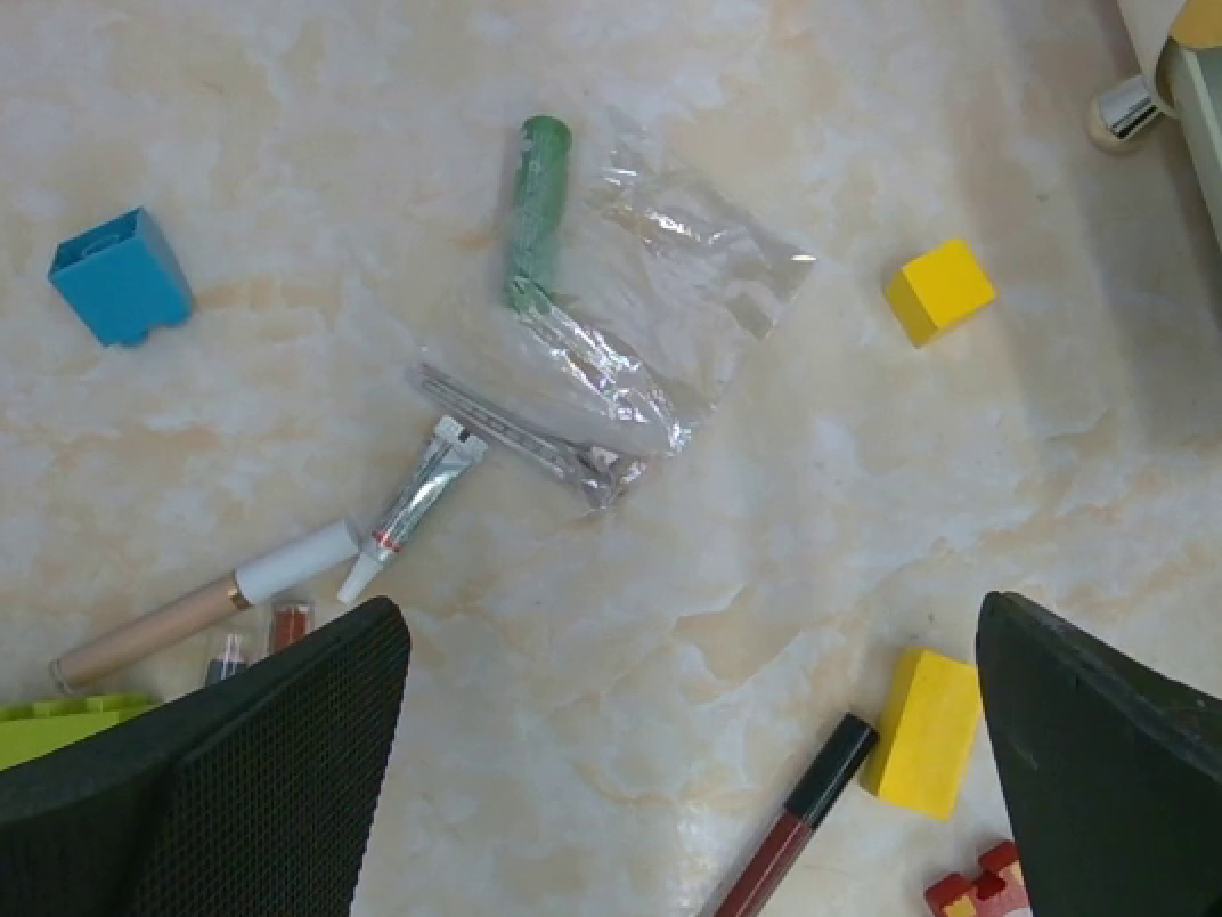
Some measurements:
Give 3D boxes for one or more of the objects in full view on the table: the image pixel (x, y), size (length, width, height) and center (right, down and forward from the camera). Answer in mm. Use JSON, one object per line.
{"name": "blue toy block", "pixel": [121, 277], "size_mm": [40, 35, 32], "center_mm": [-163, -61, 347]}
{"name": "yellow block", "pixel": [938, 290], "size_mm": [28, 25, 26], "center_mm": [114, -57, 342]}

